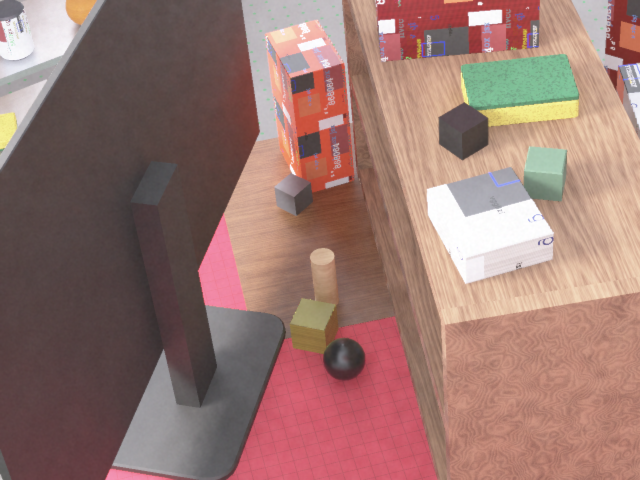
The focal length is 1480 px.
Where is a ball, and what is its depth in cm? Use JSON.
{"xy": [344, 359], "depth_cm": 145.2}
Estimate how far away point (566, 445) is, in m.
1.265
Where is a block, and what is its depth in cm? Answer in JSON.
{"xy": [314, 325], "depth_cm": 148.8}
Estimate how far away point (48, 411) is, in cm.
116.6
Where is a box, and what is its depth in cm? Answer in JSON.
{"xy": [490, 225], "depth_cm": 117.1}
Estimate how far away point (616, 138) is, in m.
1.281
